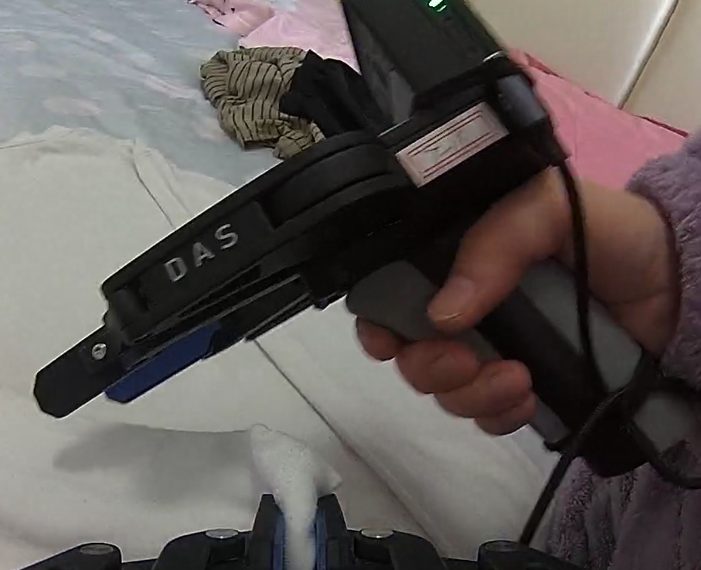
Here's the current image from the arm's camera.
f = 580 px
**Question:** how far away is the spot at pixel (661,195) from the camera in this shot
Use inches. Reply in plain English.
**Answer:** That's 7.0 in.

**Question:** So how far away from us is the spot at pixel (68,280) in this picture? Use inches. Reply in plain English.
**Answer:** It's roughly 14.1 in from the lens.

**Question:** What is the depth separation between the spot at pixel (406,503) and the spot at pixel (276,114), the farther of the two? Use inches. Reply in plain English.
**Answer:** by 13.9 in

